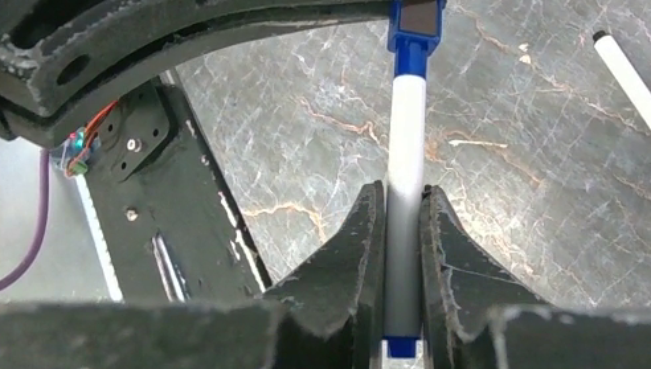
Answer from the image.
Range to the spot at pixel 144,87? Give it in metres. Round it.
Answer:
~0.47 m
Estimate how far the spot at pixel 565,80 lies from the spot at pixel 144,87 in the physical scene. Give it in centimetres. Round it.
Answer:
~33 cm
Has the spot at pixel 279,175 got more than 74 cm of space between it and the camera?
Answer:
No
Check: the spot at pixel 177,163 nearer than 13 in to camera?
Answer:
No
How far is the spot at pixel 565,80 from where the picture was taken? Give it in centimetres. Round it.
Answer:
~28 cm
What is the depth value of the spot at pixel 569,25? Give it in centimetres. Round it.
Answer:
~28 cm
